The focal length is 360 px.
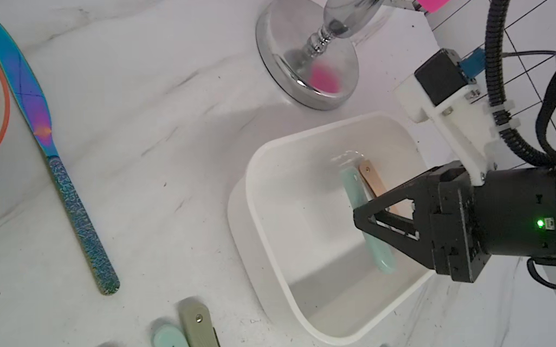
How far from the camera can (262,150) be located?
30.4 cm

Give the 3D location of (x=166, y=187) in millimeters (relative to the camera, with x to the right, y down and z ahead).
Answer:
(-97, 12, 313)

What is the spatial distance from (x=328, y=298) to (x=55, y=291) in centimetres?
23.9

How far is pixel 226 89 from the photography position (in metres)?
0.390

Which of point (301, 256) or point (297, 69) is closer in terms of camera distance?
point (301, 256)

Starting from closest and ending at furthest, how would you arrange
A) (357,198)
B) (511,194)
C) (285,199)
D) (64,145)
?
1. (511,194)
2. (64,145)
3. (285,199)
4. (357,198)

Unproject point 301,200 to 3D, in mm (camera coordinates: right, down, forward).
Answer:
(25, 27, 390)

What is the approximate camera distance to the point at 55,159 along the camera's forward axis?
26.6 centimetres

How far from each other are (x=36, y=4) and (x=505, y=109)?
36.7cm

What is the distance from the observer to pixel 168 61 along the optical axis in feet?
1.188

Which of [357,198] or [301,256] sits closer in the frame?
[301,256]

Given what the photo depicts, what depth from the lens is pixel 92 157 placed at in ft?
0.942

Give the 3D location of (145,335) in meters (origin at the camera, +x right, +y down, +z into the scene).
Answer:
(-0.097, 0.112, 0.263)

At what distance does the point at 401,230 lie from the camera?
32.3 cm

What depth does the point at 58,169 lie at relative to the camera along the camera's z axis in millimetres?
264

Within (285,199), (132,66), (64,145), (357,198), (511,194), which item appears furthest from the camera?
(357,198)

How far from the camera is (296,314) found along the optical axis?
26.5 cm

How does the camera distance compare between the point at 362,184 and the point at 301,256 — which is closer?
the point at 301,256

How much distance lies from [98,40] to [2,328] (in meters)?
0.231

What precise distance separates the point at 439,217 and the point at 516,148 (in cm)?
6.2

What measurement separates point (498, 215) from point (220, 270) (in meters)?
0.213

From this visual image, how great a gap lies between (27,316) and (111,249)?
6.5 cm

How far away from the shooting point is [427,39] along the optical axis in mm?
698
